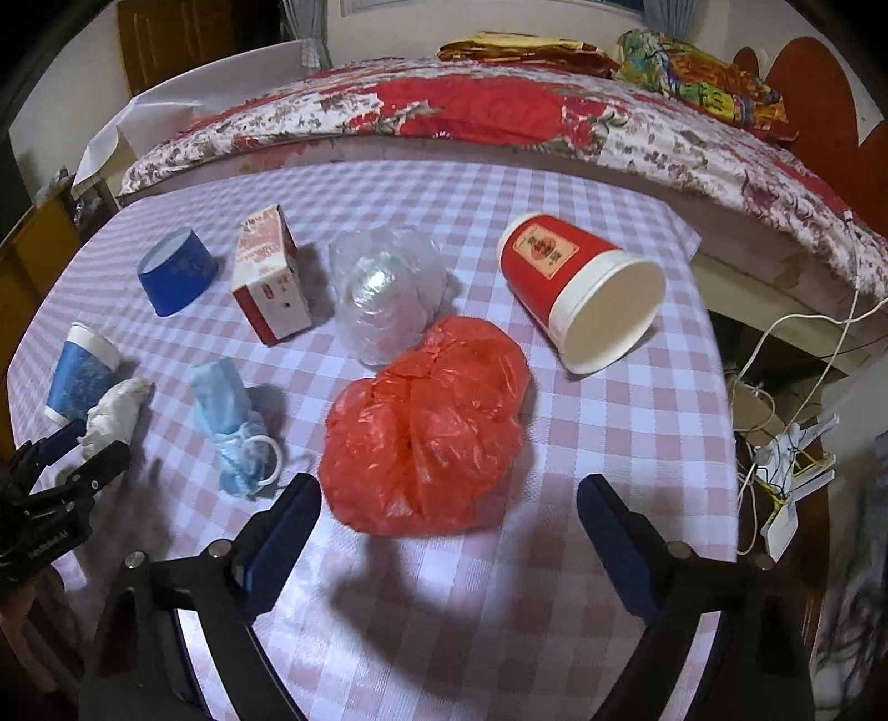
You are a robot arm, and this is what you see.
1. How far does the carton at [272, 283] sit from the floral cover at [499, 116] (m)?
Around 0.336 meters.
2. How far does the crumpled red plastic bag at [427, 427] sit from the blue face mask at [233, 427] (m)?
Around 0.100 meters.
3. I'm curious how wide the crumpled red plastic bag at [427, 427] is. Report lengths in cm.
Around 7.8 centimeters.
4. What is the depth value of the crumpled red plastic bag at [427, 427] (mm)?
Around 115 millimeters.
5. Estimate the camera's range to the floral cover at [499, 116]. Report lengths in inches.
Around 12.2 inches.
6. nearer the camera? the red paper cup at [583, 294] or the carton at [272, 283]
The red paper cup.
